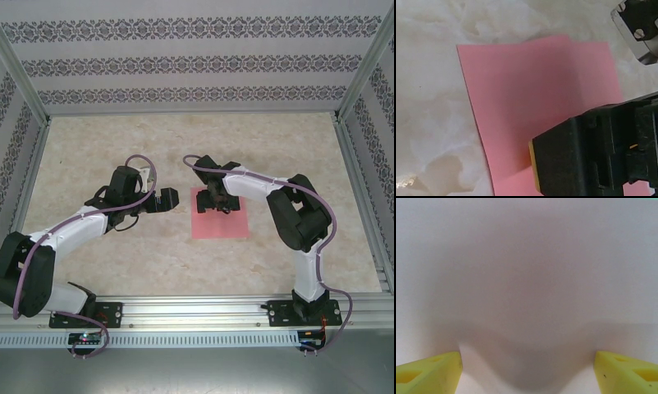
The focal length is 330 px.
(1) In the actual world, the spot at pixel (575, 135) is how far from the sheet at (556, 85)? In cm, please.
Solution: 11.0
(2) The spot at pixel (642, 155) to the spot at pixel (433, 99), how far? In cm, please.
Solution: 12.2
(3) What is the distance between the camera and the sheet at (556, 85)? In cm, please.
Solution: 27.8
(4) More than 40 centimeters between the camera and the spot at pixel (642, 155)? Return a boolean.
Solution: false
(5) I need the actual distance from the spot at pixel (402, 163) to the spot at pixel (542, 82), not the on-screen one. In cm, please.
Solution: 13.3
